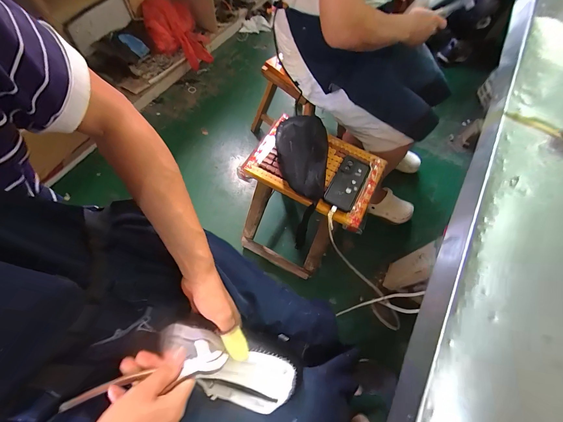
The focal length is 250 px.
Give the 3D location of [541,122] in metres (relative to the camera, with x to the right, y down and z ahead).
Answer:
(0.514, -0.174, 0.501)

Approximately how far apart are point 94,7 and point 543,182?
1871 mm

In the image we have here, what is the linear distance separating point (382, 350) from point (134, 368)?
881 mm

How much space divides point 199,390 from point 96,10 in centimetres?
173.3

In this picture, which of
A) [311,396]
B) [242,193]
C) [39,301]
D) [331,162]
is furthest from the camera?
[242,193]

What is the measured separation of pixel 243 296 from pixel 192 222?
0.574ft

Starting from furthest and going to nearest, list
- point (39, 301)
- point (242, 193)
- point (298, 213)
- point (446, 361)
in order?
1. point (242, 193)
2. point (298, 213)
3. point (446, 361)
4. point (39, 301)

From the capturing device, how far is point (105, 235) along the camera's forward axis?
14.93 inches

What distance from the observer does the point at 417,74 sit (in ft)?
2.602

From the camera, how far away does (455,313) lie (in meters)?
0.340

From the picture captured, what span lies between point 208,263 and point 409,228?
3.223ft

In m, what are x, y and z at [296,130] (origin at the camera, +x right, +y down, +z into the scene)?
(0.042, -0.221, 0.697)

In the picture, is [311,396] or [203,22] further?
[203,22]

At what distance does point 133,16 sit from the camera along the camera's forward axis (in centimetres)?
130.7

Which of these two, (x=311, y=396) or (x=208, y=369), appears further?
(x=311, y=396)

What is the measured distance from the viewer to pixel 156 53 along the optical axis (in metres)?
1.365

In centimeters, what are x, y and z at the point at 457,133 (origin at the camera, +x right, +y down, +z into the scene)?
(93.6, -41.1, 134.8)

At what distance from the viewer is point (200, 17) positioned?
4.661 feet

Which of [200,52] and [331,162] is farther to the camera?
[200,52]

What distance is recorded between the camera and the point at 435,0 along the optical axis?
0.692 metres

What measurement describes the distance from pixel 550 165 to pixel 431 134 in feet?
3.261

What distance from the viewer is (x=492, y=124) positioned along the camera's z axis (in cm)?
50.9

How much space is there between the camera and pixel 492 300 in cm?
35.1
